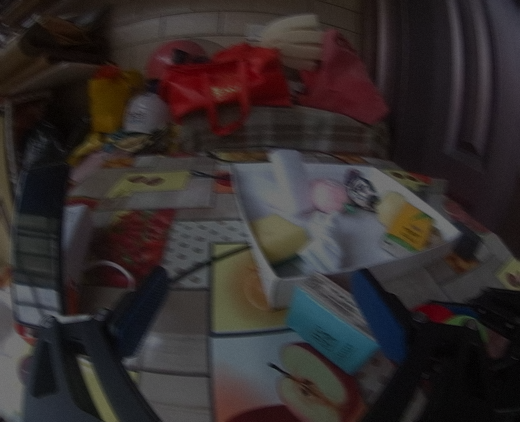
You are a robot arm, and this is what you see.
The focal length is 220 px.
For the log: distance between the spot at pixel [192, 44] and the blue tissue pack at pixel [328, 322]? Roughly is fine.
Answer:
89 centimeters
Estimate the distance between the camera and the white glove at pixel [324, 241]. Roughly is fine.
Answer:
20 centimeters
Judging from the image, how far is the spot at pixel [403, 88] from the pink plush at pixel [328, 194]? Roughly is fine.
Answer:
69 centimeters
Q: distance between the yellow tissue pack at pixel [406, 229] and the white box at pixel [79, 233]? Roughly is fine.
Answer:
39 centimeters
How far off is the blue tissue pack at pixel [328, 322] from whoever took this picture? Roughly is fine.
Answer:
12 centimeters
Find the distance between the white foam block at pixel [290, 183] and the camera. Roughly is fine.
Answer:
28 centimeters
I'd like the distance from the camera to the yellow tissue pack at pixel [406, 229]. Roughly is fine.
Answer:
23 centimeters
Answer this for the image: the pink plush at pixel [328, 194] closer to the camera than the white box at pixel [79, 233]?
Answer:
no
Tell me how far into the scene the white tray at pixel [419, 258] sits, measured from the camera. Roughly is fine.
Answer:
20 centimeters
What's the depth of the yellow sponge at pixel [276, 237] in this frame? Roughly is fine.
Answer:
20 centimeters
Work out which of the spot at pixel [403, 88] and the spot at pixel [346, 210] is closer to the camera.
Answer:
the spot at pixel [346, 210]
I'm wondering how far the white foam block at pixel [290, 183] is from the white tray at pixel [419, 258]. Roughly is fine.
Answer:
19 centimeters
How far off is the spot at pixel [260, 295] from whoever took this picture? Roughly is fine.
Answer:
19 centimeters
